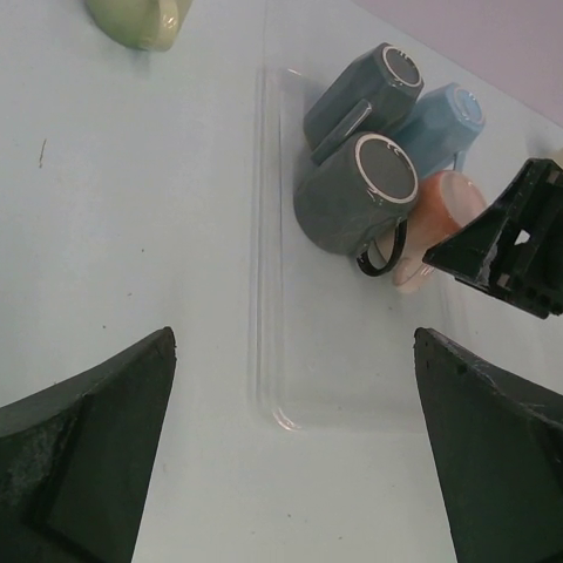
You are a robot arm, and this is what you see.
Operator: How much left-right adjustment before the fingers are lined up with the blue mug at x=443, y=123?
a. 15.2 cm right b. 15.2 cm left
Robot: a. 15.2 cm right
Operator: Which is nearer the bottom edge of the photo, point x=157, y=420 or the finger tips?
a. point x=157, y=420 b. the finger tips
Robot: a. point x=157, y=420
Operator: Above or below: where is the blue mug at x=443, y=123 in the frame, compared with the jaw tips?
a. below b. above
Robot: b. above
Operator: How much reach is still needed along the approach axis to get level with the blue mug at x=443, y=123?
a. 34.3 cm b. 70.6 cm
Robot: a. 34.3 cm
